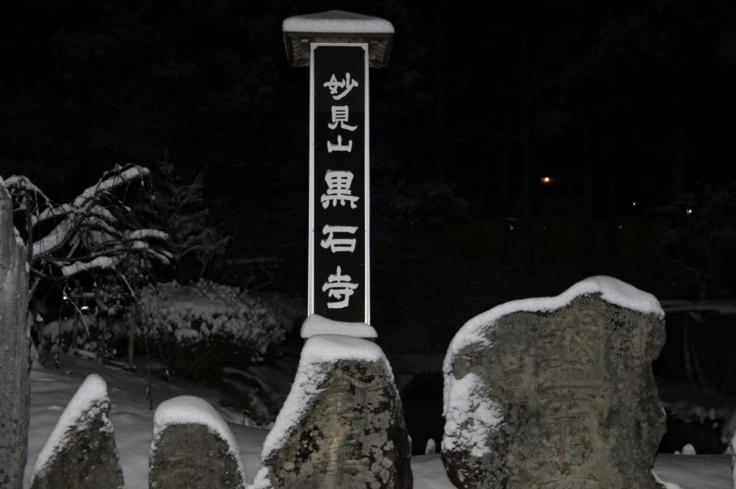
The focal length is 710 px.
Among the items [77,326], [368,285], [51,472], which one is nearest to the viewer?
[51,472]

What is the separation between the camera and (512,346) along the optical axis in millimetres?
5323

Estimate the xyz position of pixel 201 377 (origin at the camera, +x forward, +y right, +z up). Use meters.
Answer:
(11.30, -2.66, -2.12)

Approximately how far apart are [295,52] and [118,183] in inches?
93.4

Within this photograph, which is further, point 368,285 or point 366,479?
point 368,285

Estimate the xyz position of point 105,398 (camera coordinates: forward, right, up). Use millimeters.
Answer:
(4967, -1838, -1083)

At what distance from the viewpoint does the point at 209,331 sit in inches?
427

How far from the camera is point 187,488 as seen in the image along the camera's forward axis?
4.79 metres

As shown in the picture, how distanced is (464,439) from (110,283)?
654 cm

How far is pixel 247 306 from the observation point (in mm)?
11405

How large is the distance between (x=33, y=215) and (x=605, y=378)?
6.52 meters

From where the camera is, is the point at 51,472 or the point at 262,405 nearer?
the point at 51,472

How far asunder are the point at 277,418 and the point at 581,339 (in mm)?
2341

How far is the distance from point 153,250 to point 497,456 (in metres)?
4.90

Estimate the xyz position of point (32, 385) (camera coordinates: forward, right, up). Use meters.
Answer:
(7.11, -3.37, -1.42)

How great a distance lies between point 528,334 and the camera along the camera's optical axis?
17.5ft

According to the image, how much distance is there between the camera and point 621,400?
5381 mm

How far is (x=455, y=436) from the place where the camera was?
17.3 feet

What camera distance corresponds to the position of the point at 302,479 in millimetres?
4843

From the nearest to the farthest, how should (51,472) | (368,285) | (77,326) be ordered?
(51,472)
(368,285)
(77,326)

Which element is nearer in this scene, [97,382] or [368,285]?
[97,382]

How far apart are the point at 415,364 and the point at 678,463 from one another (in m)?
12.3

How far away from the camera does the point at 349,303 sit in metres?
7.25
